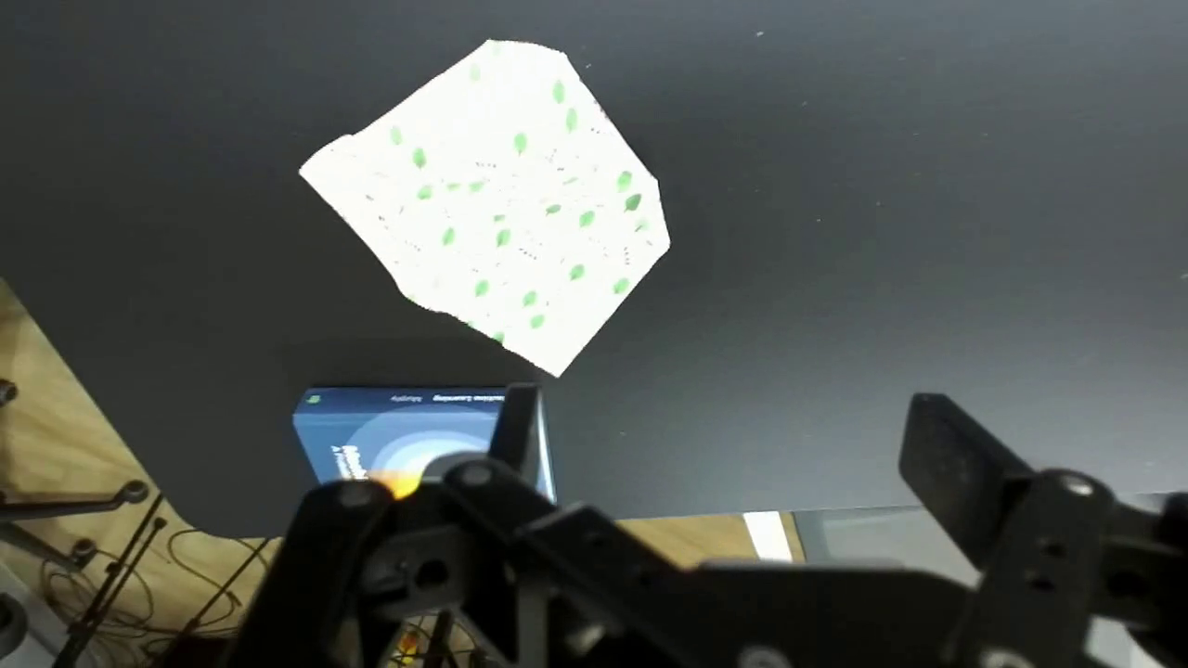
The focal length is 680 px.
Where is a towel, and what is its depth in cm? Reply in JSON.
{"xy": [521, 205], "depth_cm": 55.7}
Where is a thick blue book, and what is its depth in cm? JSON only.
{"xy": [372, 421], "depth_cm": 65.2}
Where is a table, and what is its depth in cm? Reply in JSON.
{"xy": [836, 277], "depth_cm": 57.6}
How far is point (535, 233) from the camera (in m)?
0.571
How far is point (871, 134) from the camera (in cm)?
50.7
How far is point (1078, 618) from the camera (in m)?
0.079
